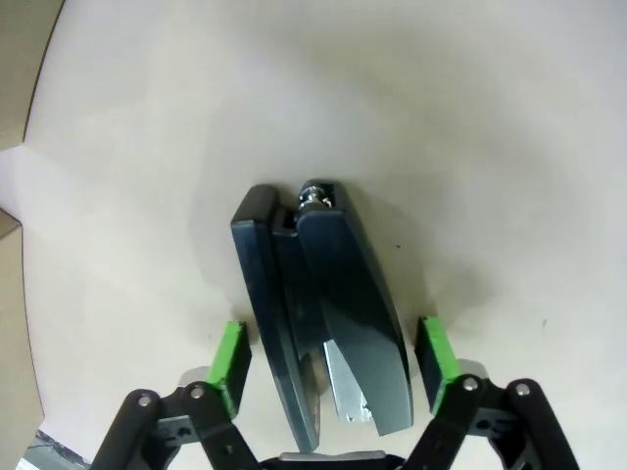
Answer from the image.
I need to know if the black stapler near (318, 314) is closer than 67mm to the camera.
No.

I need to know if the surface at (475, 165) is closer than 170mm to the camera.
Yes.

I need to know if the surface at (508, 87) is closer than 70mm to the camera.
No.

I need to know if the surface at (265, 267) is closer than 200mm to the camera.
Yes.

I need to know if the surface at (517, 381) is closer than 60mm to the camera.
No.

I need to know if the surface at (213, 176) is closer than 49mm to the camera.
No.

